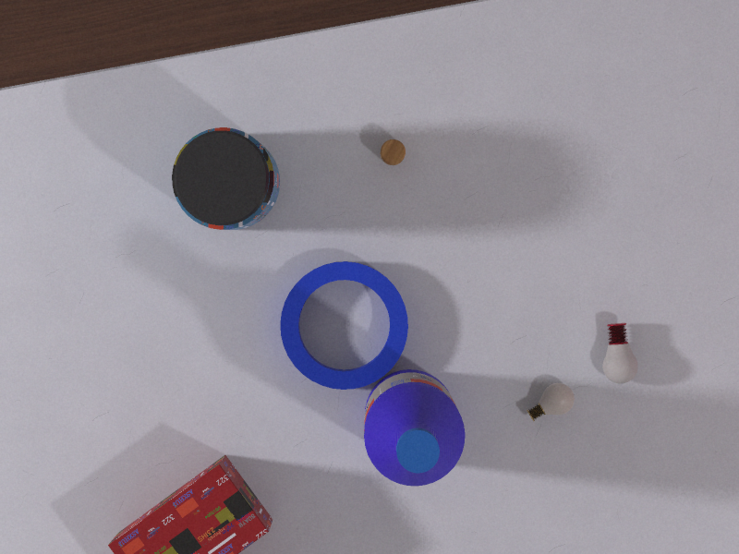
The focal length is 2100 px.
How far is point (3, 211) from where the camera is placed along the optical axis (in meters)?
1.76

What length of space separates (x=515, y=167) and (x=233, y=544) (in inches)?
15.41

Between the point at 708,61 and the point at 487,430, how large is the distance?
1.184ft

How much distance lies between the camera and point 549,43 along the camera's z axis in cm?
175.8

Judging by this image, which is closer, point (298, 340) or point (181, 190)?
point (181, 190)

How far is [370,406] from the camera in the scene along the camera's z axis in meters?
1.61

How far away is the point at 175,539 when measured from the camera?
66.64 inches

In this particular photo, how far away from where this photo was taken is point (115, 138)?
1.76m

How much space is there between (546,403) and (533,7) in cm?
33.1

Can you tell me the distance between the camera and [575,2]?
175.7cm

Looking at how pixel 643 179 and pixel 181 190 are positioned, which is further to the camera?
pixel 643 179

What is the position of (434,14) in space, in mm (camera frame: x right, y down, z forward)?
(55, -220, 1757)

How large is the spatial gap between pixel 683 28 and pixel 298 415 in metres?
0.46

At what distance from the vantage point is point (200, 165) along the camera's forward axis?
5.333ft

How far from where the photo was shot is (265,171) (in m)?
1.63

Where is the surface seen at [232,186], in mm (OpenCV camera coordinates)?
(-106, -70, 1626)
